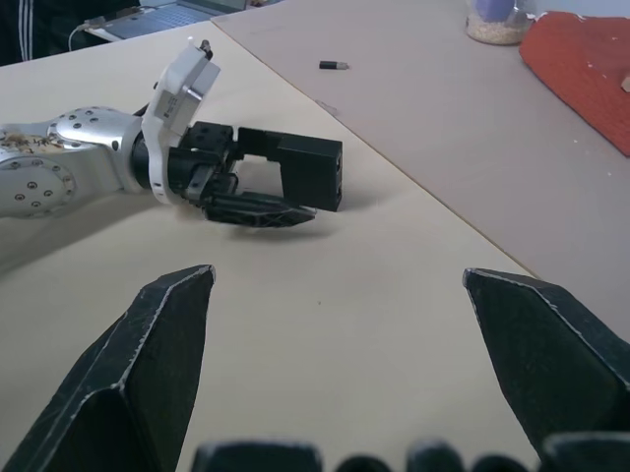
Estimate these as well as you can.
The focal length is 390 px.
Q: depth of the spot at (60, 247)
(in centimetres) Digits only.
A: 27.4
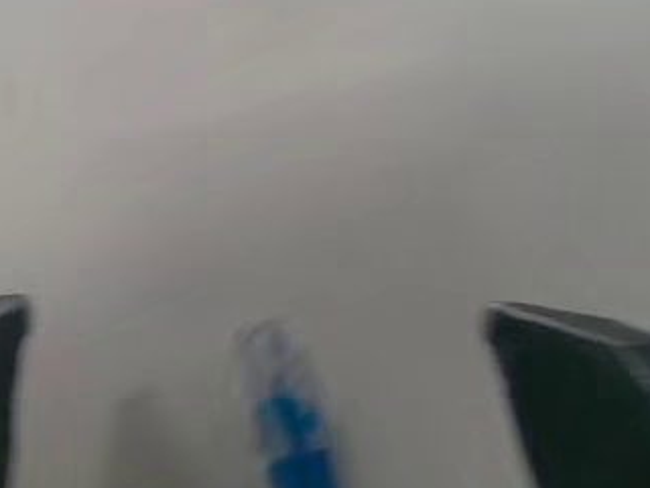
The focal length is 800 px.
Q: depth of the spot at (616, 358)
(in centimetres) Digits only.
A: 8.1
